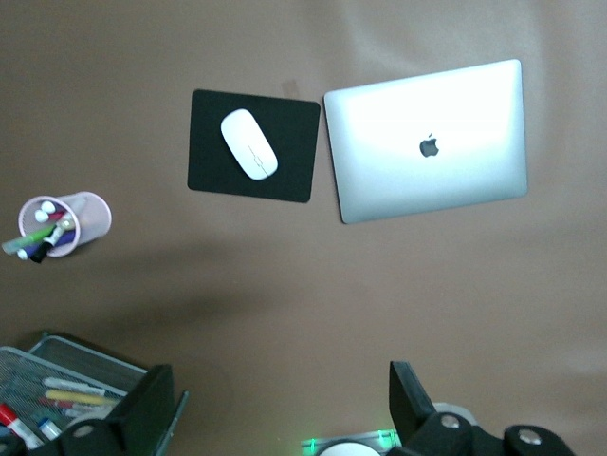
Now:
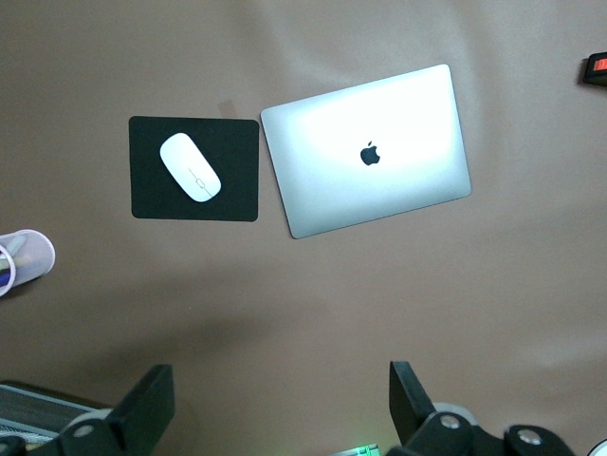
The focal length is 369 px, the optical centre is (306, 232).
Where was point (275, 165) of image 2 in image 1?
[333, 150]
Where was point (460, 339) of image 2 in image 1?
[497, 337]
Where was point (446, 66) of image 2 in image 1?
[517, 62]
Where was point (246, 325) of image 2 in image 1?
[287, 303]
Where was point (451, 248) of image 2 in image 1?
[499, 247]
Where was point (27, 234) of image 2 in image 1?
[87, 196]
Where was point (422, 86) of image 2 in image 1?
[490, 81]
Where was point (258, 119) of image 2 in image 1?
[320, 101]
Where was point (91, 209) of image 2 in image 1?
[149, 178]
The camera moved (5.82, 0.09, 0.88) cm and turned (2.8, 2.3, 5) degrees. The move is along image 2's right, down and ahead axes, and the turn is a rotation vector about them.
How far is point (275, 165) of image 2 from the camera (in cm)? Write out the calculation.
Same point in image 1: (333, 150)
Lens distortion: small
With the camera's turn undone = (333, 150) rotated by (-2.8, -2.3, -5) degrees = (312, 167)
Shift in x = 312 − 275 = 37 px
Pixels from centre = 312 − 306 = 6 px
Depth = (focal length × move right − pixels from centre × move ahead) ÷ shift = (369 × 5.82 − 6 × 0.88) ÷ 37 = (2147.58 − 5.28) ÷ 37 = 2142.3 ÷ 37 = 57.9 cm
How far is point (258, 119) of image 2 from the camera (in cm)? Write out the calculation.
Same point in image 1: (320, 101)
Lens distortion: small
With the camera's turn undone = (320, 101) rotated by (-2.8, -2.3, -5) degrees = (295, 121)
Shift in x = 295 − 258 = 37 px
Pixels from centre = 295 − 306 = -11 px
Depth = (focal length × move right − pixels from centre × move ahead) ÷ shift = (369 × 5.82 − (-11) × 0.88) ÷ 37 = (2147.58 − (-9.68)) ÷ 37 = 2157.26 ÷ 37 = 58.3 cm
